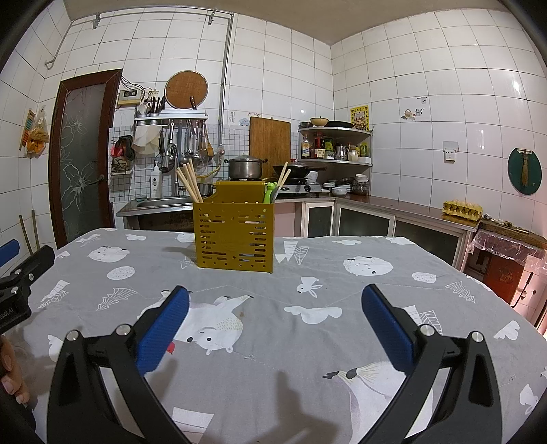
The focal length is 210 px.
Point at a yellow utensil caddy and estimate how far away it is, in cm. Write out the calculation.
Location: (234, 236)
Opposite edges: (194, 226), (274, 226)
Apparent size = 274 - 194 = 80 px
True size ≈ 15.1 cm
Distance = focal length · true size / apparent size = 210 · 15.1 / 80 = 39.6 cm
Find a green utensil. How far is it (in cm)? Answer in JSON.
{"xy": [268, 192], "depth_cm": 42.6}
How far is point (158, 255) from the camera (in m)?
0.42
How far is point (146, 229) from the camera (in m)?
1.08
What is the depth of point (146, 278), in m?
0.33
